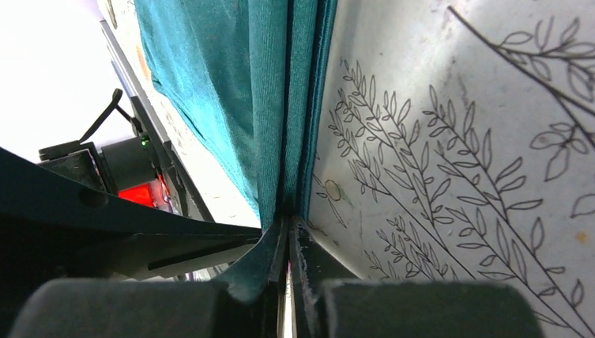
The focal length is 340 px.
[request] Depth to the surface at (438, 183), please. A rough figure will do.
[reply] 8 cm
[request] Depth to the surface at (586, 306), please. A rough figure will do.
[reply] 6 cm
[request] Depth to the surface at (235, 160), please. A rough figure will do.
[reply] 18 cm
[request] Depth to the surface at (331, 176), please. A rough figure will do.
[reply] 12 cm
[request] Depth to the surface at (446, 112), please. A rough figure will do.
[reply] 7 cm
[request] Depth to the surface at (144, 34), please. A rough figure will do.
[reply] 27 cm
